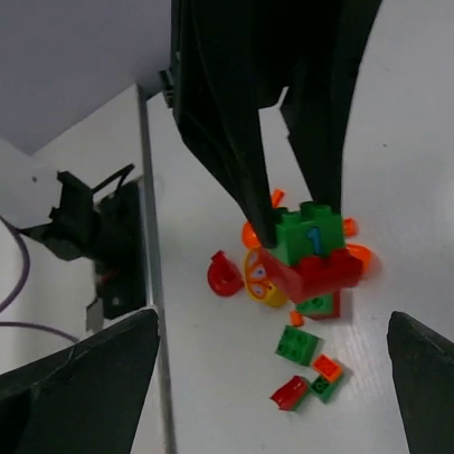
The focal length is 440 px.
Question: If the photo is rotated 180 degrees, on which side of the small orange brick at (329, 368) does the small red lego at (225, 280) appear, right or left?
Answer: right

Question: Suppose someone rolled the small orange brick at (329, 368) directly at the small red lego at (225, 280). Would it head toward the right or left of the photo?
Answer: left

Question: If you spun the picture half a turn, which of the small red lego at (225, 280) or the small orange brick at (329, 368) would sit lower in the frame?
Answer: the small red lego

